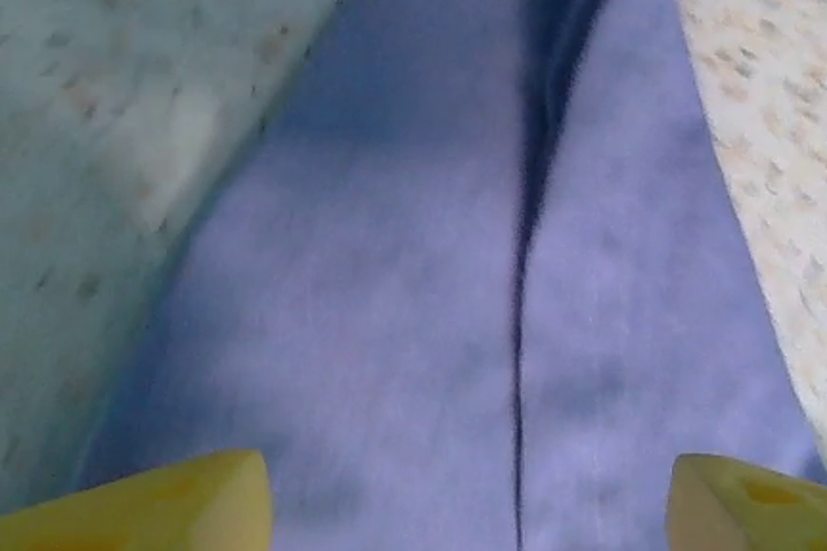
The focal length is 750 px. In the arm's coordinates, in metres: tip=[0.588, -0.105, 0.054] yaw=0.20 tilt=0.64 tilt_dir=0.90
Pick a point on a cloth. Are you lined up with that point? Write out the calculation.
Cloth: at (464, 295)
Going straight down, the gripper lands at: (359, 406)
Error right in the picture ≈ 0.020 m
Error up in the picture ≈ 0.017 m
Picture right, in the arm's axes = (cos(yaw), sin(yaw)) = (cos(0.20), sin(0.20)) = (0.980, 0.199)
Picture up, in the arm's axes = (-sin(yaw), cos(yaw)) = (-0.199, 0.980)
Move = error right × picture right + error up × picture up = 0.020 × (0.980, 0.199) + 0.017 × (-0.199, 0.980) = (0.016, 0.021) m
New position = tip + move = (0.588, -0.105) + (0.016, 0.021) = (0.604, -0.084) m
Length of the move = √(0.016² + 0.021²) = 0.026 m
Lined up (within 0.02 m)? 0.026 ≥ 0.02, so no
